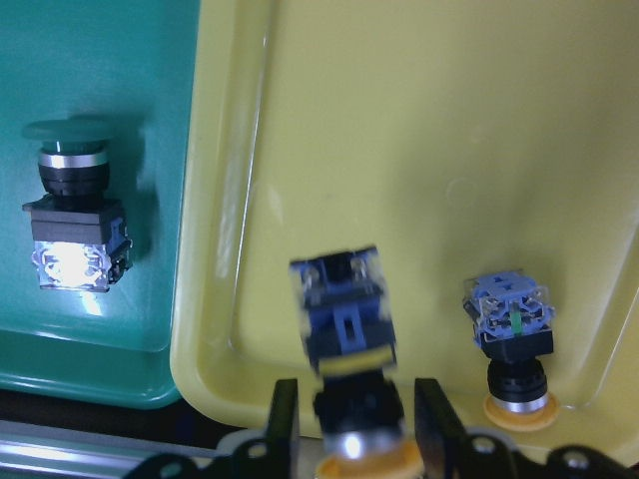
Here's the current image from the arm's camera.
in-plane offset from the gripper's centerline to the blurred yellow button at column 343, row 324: left 0.4 centimetres and up 2.8 centimetres
